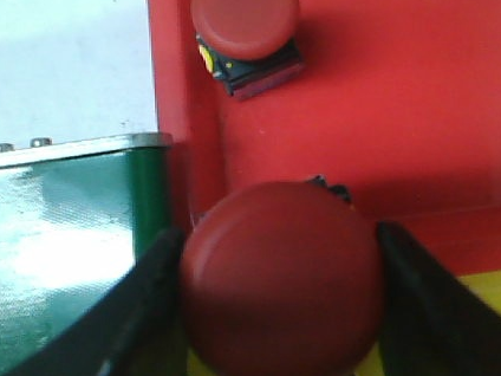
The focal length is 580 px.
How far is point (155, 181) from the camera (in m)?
0.204
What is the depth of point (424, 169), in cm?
26.7
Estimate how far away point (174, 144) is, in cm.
23.7
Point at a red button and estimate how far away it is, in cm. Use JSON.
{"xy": [245, 5], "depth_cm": 20.7}
